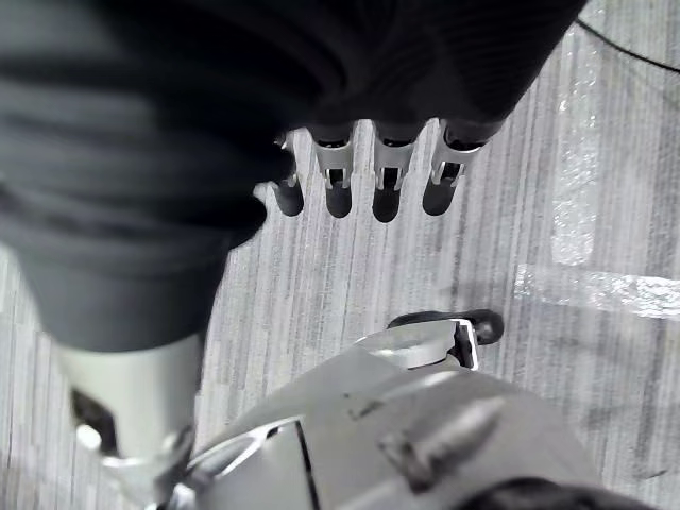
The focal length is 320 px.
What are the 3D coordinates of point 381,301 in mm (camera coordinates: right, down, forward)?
(95, 63, 600)

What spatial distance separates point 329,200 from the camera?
0.184 meters

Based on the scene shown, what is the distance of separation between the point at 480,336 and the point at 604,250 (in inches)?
9.72

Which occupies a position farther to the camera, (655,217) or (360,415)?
(655,217)

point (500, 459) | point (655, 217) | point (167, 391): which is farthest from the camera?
point (655, 217)

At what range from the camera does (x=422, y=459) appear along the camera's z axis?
3.40 inches

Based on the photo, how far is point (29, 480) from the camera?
81.6cm

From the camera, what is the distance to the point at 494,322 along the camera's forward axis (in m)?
0.535

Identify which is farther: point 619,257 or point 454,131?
point 619,257

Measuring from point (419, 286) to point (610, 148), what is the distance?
385mm

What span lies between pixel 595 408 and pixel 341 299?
454mm

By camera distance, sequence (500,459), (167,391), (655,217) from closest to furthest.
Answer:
(167,391), (500,459), (655,217)

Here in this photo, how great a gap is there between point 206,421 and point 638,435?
2.574ft

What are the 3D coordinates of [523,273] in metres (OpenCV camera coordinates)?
(0.327, 0.010, 0.548)

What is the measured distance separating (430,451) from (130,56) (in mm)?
105

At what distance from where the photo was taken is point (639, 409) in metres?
0.500

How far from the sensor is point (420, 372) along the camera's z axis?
13.3 centimetres

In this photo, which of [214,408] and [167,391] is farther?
[214,408]

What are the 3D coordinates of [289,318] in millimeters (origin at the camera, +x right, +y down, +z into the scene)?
(-85, 103, 651)

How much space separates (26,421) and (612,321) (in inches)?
52.02

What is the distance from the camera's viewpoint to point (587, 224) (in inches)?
20.89

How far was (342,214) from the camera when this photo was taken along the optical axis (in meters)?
0.197

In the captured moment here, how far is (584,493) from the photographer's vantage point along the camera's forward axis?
3.00 inches
